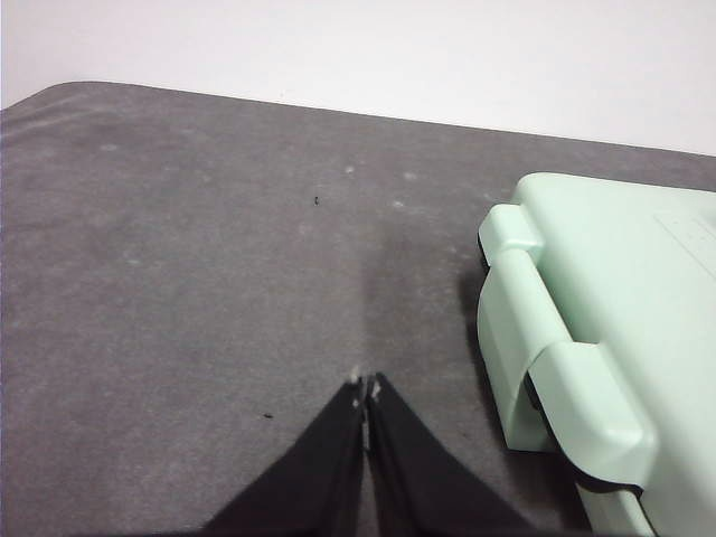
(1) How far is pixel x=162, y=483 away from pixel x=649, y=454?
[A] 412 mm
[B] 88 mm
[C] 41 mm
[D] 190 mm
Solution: [D] 190 mm
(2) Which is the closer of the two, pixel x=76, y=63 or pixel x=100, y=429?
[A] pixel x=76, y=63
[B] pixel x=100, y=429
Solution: [B] pixel x=100, y=429
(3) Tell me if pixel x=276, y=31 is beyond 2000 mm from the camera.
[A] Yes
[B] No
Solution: [B] No
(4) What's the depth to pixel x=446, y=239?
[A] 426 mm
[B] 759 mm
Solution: [A] 426 mm
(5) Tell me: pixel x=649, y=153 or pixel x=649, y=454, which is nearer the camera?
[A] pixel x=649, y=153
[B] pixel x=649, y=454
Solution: [B] pixel x=649, y=454
